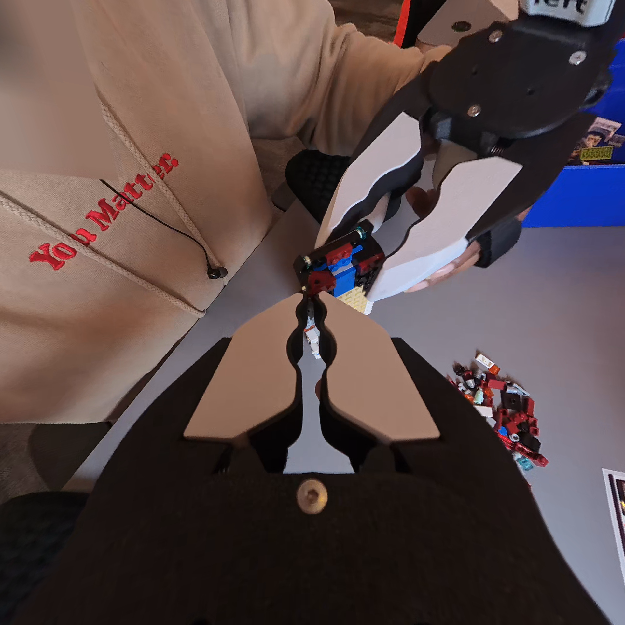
the surface at (387, 376) camera distance (cm)	8.0
the surface at (155, 545) distance from viewpoint (cm)	4.3
the surface at (558, 276) camera distance (cm)	31.8
